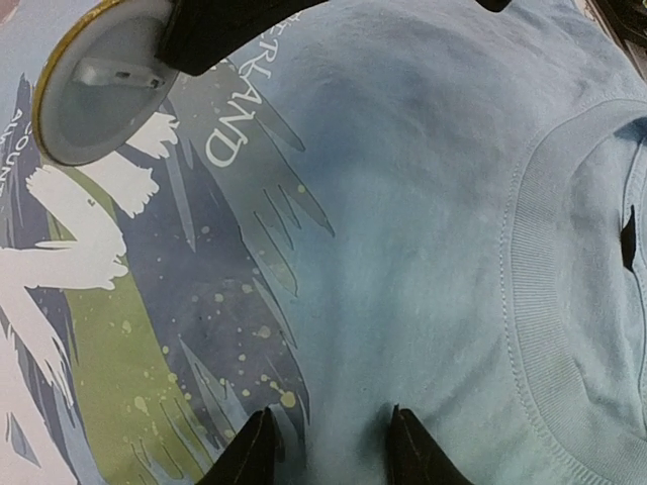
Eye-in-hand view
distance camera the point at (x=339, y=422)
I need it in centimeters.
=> The picture puts the point at (x=339, y=422) at a depth of 9.5 cm.
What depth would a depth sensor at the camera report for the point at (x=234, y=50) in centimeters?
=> Judging by eye, the point at (x=234, y=50) is 7.1 cm from the camera.
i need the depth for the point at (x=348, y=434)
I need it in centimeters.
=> Relative to the camera, the point at (x=348, y=434) sits at a depth of 9.4 cm.
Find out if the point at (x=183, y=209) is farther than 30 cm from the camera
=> No
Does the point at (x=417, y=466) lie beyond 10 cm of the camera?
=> No
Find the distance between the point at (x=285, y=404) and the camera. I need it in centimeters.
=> The range from the camera to the point at (x=285, y=404) is 9.8 cm.
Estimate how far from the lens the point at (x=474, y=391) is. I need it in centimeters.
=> The depth of the point at (x=474, y=391) is 9.4 cm.
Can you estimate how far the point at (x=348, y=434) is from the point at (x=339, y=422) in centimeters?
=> Straight-line distance, the point at (x=339, y=422) to the point at (x=348, y=434): 0.5 cm.
